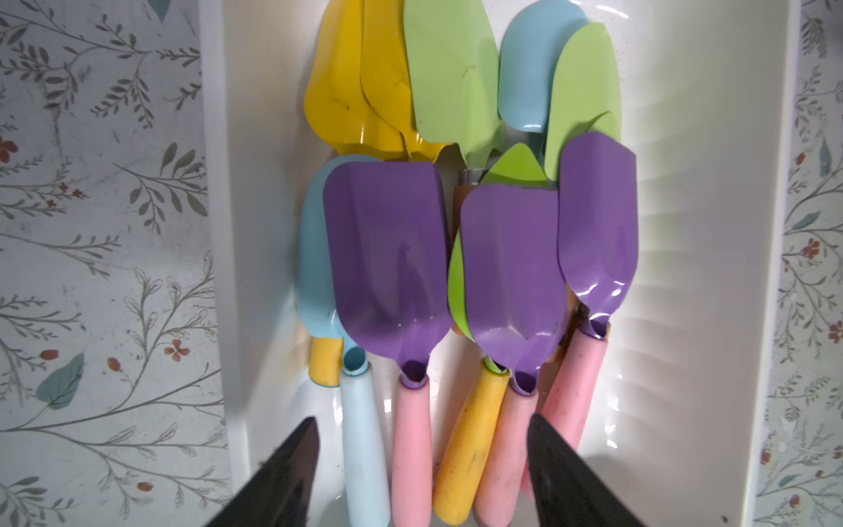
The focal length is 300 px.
from the camera's view, the purple shovel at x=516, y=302 is, relative to the yellow blade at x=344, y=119, on the right.
Sliding the yellow blade over to the purple shovel would move it in the image in this vertical direction: down.
Relative to the pink handle at x=411, y=436, the purple shovel at x=516, y=302 is, in the camera's directions, 5.1 centimetres right, 6.6 centimetres up and 0.9 centimetres back.
